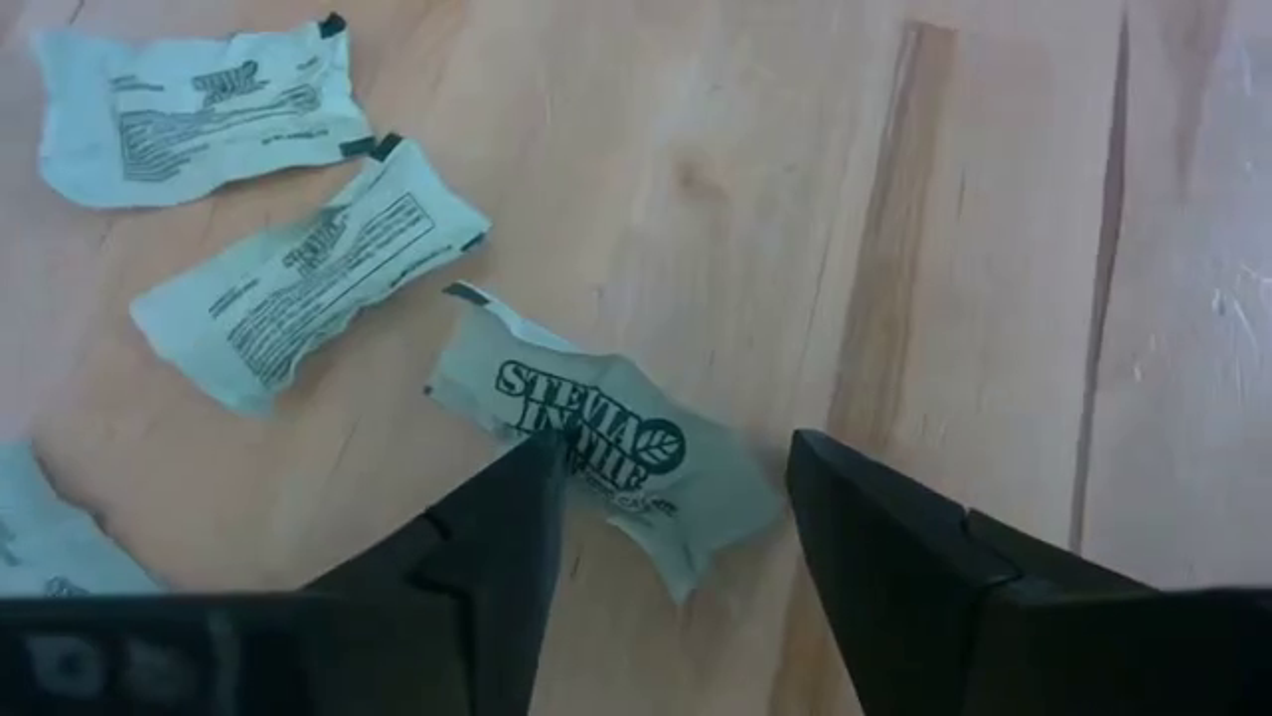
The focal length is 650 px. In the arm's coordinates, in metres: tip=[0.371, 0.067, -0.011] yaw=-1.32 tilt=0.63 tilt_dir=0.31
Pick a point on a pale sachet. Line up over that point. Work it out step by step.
Pale sachet: at (231, 319)
Where the gripper would land: (694, 465)
Offset right in the image ~ -0.080 m
Offset up in the image ~ 0.024 m
Image right, in the arm's axes = (cos(yaw), sin(yaw)) = (cos(-1.32), sin(-1.32)) = (0.248, -0.969)
Image up, in the arm's axes = (-sin(yaw), cos(yaw)) = (0.969, 0.248)
Move = offset right * image right + offset up * image up = -0.080 * (0.248, -0.969) + 0.024 * (0.969, 0.248) = (0.003, 0.083) m
Goal = tip + move = (0.371, 0.067) + (0.003, 0.083) = (0.374, 0.150) m
Length of the move = sqrt(0.003**2 + 0.083**2) = 0.083 m
Lined up already (within 0.02 m)? 0.083 >= 0.02, so no
